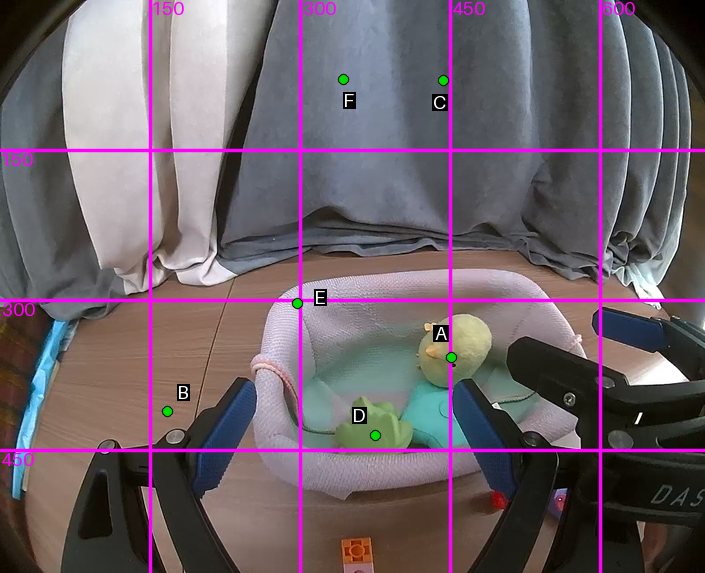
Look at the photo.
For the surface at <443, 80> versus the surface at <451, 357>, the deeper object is the surface at <443, 80>.
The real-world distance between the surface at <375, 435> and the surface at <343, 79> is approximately 34.0cm.
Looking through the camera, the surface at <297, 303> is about 19.8cm away.
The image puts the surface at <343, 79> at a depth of 22.3cm.
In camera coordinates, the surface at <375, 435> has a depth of 16.2cm.
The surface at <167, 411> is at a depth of 23.8cm.
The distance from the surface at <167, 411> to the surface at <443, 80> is 54.9cm.
